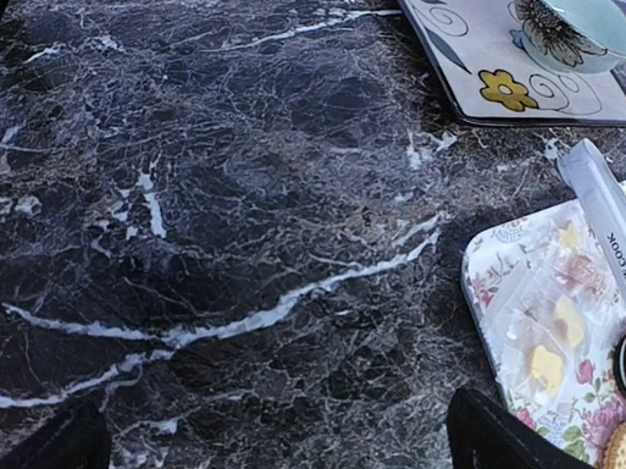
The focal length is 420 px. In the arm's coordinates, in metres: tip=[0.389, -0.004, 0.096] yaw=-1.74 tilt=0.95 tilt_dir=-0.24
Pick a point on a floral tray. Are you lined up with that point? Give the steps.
Floral tray: pixel (544, 254)
Where the gripper would land if lowered straight down: (261, 422)
Gap right in the image: about 0.157 m
Gap up in the image: about 0.072 m
Image right, in the arm's axes = (cos(yaw), sin(yaw)) = (cos(-1.74), sin(-1.74)) = (-0.168, -0.986)
Image up, in the arm's axes = (-sin(yaw), cos(yaw)) = (0.986, -0.168)
Move = gap right * image right + gap up * image up = 0.157 * (-0.168, -0.986) + 0.072 * (0.986, -0.168) = (0.045, -0.167) m
Goal = tip + move = (0.389, -0.004) + (0.045, -0.167) = (0.434, -0.171) m
Length of the move = sqrt(0.045^2 + (-0.167)^2) = 0.173 m
Lined up (within 0.02 m)? 0.173 >= 0.02, so no
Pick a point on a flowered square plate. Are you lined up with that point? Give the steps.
Flowered square plate: pixel (455, 0)
Where the gripper would land if lowered straight down: (261, 422)
Gap right in the image: about 0.165 m
Gap up in the image: about 0.302 m
Image right, in the arm's axes = (cos(yaw), sin(yaw)) = (cos(-1.74), sin(-1.74)) = (-0.168, -0.986)
Image up, in the arm's axes = (-sin(yaw), cos(yaw)) = (0.986, -0.168)
Move = gap right * image right + gap up * image up = 0.165 * (-0.168, -0.986) + 0.302 * (0.986, -0.168) = (0.270, -0.213) m
Goal = tip + move = (0.389, -0.004) + (0.270, -0.213) = (0.659, -0.217) m
Length of the move = sqrt(0.270^2 + (-0.213)^2) = 0.344 m
Lined up (within 0.02 m)? 0.344 >= 0.02, so no
